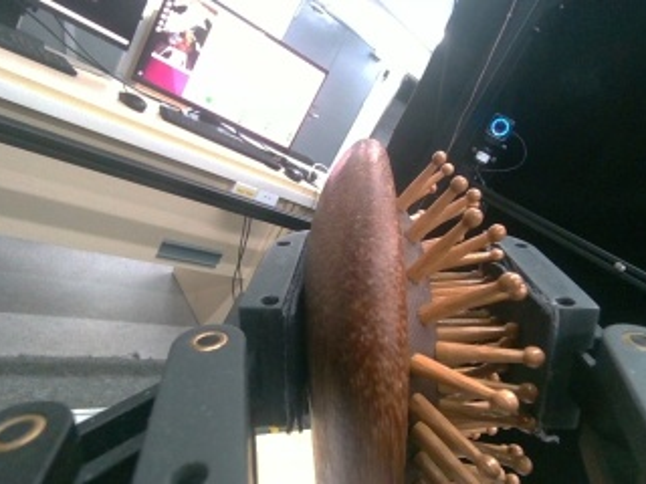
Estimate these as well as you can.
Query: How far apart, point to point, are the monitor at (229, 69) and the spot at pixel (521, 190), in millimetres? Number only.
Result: 1085
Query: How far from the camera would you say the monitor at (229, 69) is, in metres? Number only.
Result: 1.581
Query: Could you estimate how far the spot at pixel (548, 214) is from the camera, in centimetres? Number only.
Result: 124.2
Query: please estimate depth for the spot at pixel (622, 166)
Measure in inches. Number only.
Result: 43.6
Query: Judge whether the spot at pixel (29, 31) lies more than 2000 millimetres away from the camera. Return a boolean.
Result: False
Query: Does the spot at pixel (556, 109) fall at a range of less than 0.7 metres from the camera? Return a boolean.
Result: False
